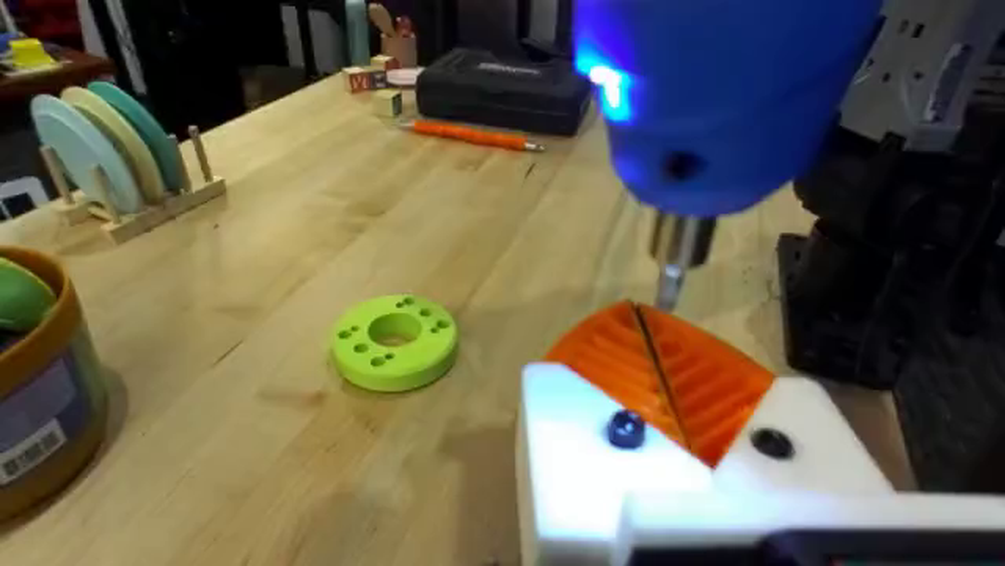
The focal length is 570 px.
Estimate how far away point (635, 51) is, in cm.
8.1
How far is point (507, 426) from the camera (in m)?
0.362
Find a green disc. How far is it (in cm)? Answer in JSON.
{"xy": [394, 341], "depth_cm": 41.6}
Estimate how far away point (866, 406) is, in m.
0.391
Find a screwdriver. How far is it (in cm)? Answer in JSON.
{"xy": [707, 95], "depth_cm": 8.1}
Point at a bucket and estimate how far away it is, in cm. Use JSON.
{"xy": [40, 395], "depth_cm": 27.8}
